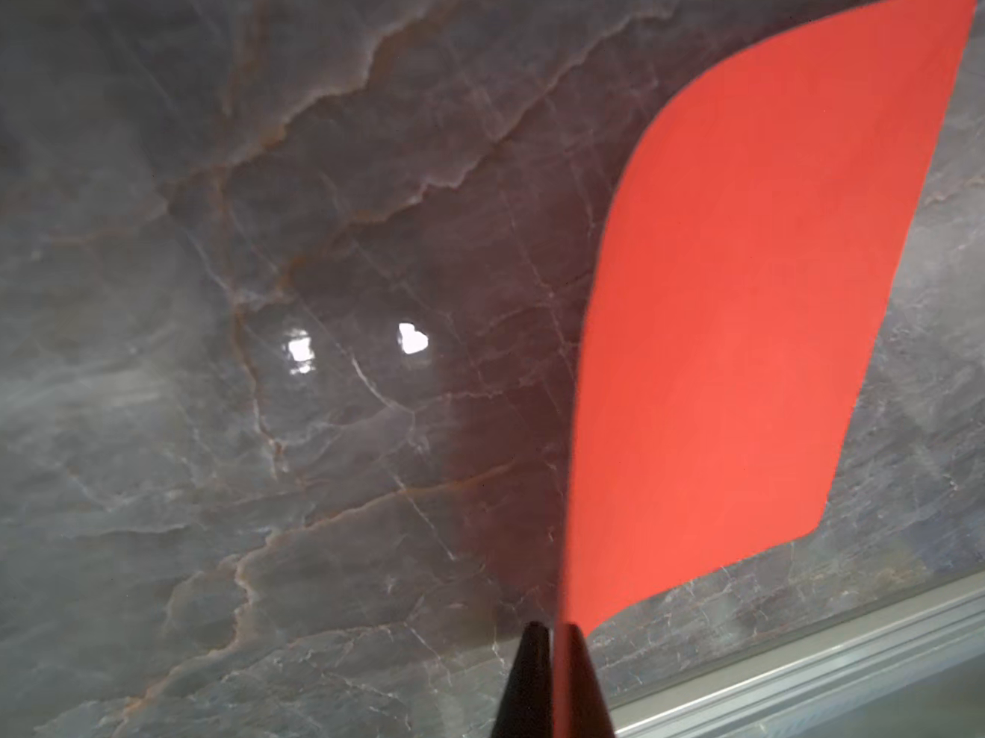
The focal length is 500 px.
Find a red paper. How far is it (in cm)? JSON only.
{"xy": [759, 219], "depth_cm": 12.0}
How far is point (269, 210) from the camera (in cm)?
9.0
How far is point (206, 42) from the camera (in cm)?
7.5
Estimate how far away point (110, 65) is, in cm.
7.3
